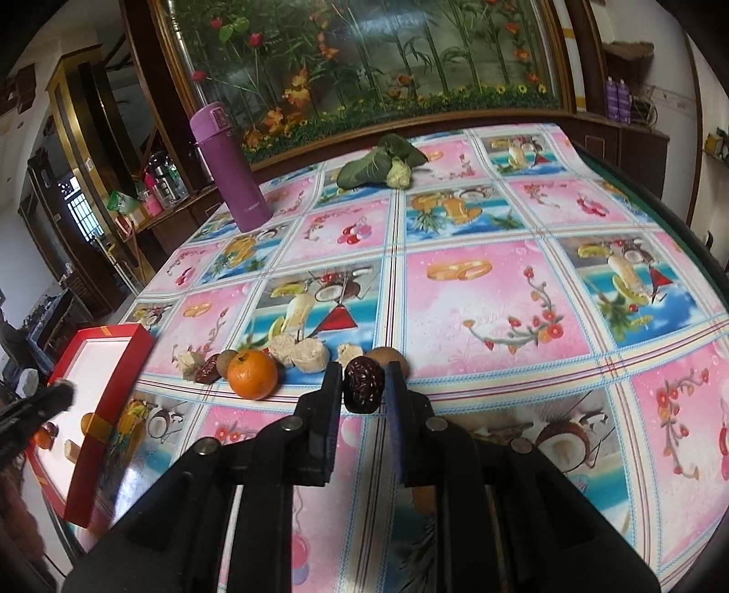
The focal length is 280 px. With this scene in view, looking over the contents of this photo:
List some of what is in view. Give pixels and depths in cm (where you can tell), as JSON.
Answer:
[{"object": "green-leaved cauliflower", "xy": [387, 162], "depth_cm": 35.7}, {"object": "red date", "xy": [207, 368], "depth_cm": 19.5}, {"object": "dark wrinkled date", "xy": [363, 384], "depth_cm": 11.5}, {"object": "red box", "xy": [103, 405]}, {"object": "brown kiwi", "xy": [387, 358]}, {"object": "purple flask", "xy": [232, 168], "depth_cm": 36.5}]

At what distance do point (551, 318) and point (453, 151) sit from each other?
1.179 feet

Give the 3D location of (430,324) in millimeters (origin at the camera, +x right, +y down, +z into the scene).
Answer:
(47, 16, 185)

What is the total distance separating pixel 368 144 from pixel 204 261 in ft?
3.155

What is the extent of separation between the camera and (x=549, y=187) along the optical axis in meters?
0.283

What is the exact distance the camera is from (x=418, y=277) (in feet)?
0.734

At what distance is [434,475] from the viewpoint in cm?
6.2

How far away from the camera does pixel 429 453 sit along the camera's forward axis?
6.8 cm

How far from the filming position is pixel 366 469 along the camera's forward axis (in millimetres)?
126

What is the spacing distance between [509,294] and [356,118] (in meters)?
1.235

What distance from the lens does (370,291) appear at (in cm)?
22.7

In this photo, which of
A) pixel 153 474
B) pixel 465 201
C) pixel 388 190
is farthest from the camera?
pixel 388 190

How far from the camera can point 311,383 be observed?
17.7cm

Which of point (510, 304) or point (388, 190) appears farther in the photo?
point (388, 190)

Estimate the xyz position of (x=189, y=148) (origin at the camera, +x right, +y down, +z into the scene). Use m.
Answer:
(-1.002, -0.894, 1.236)

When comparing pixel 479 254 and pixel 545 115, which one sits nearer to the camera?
pixel 479 254

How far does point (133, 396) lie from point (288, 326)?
7.96 inches

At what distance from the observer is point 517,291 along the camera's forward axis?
18.2cm
